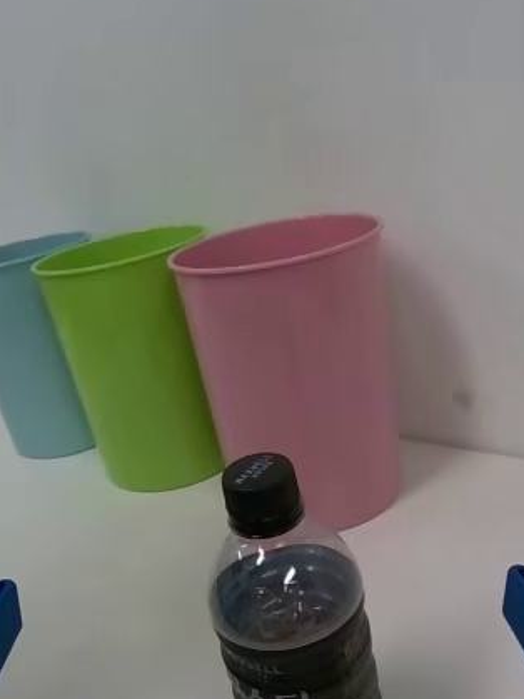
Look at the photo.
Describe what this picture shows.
A clear plastic bottle with a black cap stands on a white surface in front of a pink, a green and a light blue bin, with a blue gripper tip at each side of the view.
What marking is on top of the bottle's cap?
Small light-coloured lettering
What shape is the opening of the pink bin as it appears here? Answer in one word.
Oval
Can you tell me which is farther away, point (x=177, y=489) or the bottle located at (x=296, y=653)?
point (x=177, y=489)
